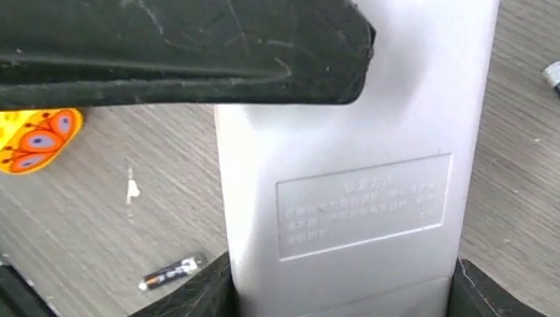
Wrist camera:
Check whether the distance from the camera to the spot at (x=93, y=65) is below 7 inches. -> yes
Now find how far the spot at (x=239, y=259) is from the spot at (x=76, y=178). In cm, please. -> 29.7 centimeters
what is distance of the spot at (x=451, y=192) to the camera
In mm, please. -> 108 millimeters
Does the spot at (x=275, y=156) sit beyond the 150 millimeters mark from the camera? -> no
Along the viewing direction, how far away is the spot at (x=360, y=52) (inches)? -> 3.2 inches
